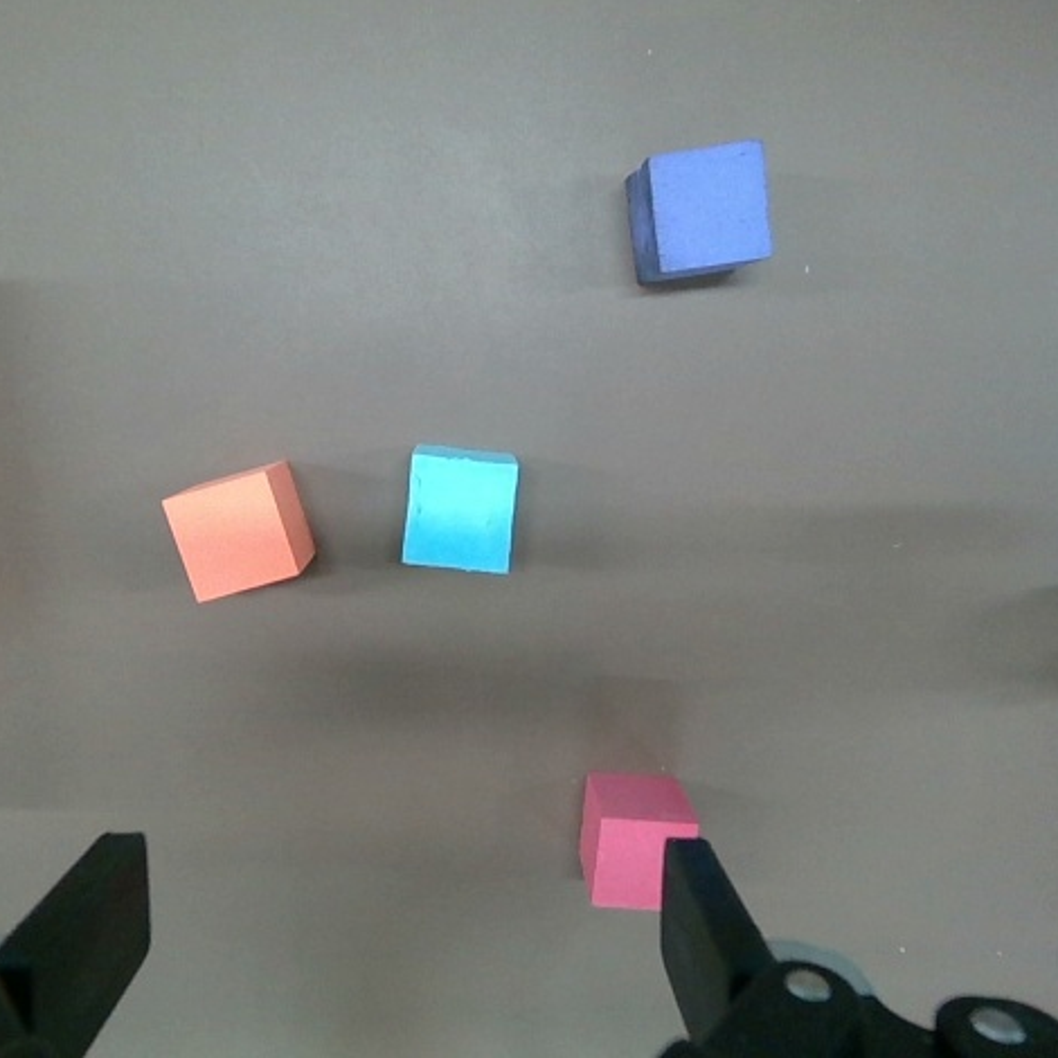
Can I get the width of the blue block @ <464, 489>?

2 in

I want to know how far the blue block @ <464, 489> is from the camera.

19 in

